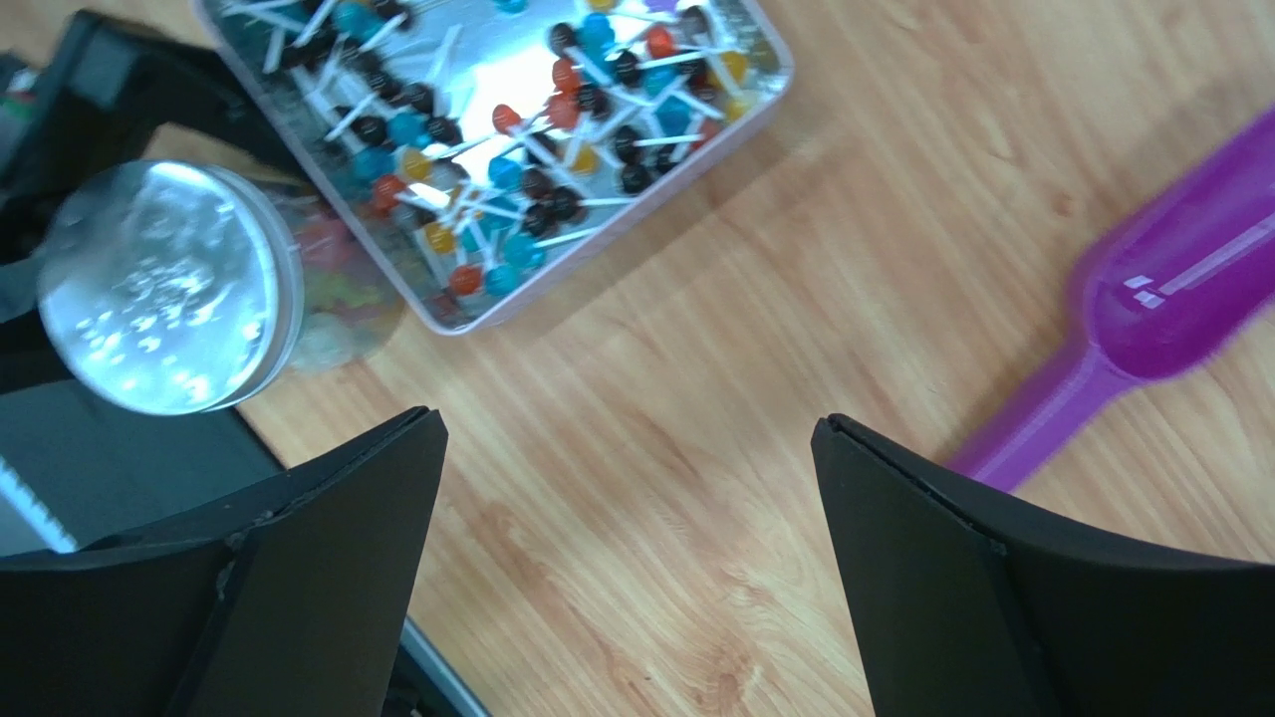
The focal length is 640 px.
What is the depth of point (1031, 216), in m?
0.280
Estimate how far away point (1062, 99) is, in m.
0.271
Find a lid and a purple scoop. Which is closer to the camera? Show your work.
Lid: pixel (156, 257), depth ≈ 19.5 cm
Purple scoop: pixel (1175, 277), depth ≈ 25.2 cm
Compare the depths: 19.5 < 25.2
Answer: lid
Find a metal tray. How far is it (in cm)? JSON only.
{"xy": [498, 56], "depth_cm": 28.1}
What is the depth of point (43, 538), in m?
0.335
